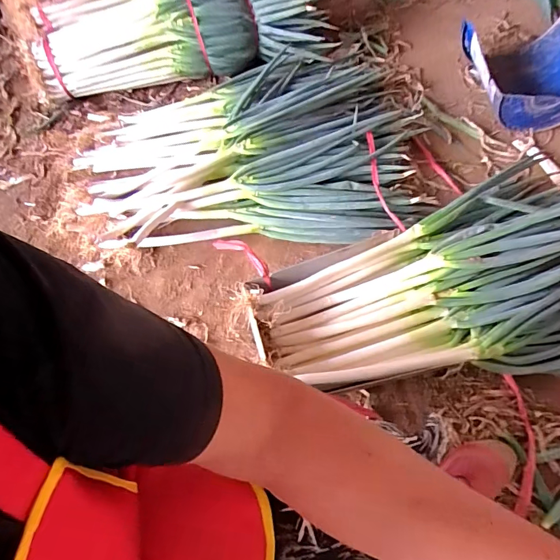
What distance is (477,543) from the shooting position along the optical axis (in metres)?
0.275

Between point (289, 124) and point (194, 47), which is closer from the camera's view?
point (289, 124)

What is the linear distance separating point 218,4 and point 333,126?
556mm

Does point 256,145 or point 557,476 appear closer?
point 557,476

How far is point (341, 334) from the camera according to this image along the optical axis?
33.05 inches

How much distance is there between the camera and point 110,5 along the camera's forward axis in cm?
145.6

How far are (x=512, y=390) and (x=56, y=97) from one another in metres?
1.505

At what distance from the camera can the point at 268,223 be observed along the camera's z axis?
104.7 cm

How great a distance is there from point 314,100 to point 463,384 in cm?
81.9

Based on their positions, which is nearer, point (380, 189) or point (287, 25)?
point (380, 189)

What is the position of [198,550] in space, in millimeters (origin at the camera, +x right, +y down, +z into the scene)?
(-75, 251, 388)

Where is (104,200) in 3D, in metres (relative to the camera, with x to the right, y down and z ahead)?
(-0.442, -0.199, 1.049)

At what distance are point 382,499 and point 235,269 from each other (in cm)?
75.7

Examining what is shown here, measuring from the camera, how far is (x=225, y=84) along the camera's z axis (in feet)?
4.404

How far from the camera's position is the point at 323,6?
1.298 m

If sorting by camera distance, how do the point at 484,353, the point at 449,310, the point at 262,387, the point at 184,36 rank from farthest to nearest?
1. the point at 184,36
2. the point at 449,310
3. the point at 484,353
4. the point at 262,387

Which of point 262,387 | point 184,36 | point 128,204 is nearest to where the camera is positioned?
point 262,387

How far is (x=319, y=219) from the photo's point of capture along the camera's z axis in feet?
3.405

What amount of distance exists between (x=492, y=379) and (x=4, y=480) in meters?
0.889

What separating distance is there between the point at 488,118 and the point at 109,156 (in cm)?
114.4

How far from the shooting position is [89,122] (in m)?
1.310

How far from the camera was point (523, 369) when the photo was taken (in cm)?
78.4

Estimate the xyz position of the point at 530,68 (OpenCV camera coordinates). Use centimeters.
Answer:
(90.9, -76.7, 151.4)
